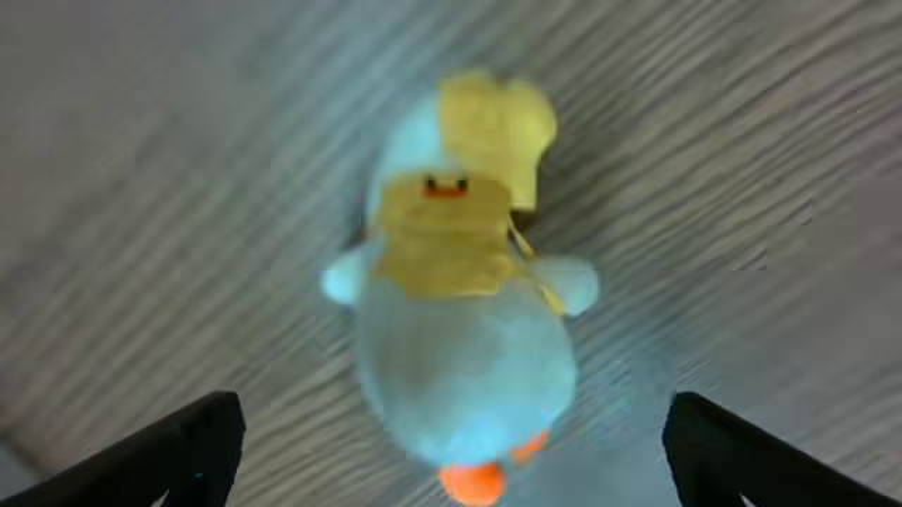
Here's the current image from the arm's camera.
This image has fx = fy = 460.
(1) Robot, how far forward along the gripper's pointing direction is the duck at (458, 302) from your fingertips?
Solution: I'd say 46 millimeters.
